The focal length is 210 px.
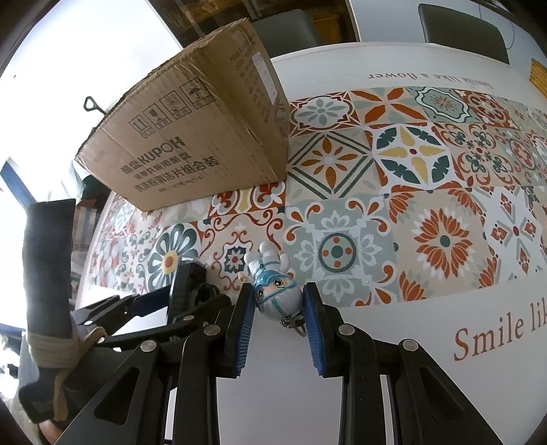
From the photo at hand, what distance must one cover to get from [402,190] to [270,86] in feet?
0.553

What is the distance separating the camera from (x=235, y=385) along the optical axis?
13.6 centimetres

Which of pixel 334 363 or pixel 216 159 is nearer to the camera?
pixel 334 363

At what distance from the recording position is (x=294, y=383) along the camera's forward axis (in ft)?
0.406

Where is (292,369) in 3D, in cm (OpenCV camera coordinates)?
(1.3, 10.7, 13.0)

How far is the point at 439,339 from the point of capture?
0.324ft

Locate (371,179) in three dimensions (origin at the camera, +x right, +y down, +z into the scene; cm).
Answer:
(9.0, -4.1, 18.1)

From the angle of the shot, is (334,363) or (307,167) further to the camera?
(307,167)

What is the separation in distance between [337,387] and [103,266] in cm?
40.7

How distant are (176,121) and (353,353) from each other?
185 millimetres

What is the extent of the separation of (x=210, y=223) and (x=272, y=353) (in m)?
0.149

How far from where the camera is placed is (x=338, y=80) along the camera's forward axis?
0.952 ft

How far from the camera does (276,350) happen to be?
0.141 m

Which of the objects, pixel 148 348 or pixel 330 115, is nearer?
pixel 148 348

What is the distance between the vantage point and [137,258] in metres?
0.258

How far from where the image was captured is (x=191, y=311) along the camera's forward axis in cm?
12.8

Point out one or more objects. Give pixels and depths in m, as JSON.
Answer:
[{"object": "white-and-blue astronaut keychain figurine", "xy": [274, 291], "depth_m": 0.107}]

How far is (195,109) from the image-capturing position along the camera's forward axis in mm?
137
